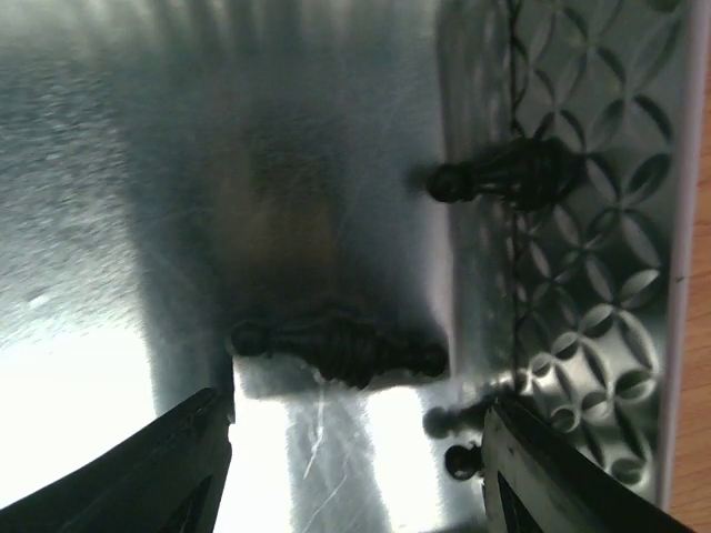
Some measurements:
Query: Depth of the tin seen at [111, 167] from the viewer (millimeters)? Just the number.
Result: 87
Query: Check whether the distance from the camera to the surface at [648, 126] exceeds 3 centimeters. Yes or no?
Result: Yes.
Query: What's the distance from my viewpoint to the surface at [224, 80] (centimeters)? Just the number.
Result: 8.7
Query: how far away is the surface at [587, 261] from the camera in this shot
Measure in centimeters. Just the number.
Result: 8.1
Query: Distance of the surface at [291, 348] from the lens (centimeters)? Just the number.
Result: 8.9
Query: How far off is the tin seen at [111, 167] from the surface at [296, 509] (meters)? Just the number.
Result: 0.094
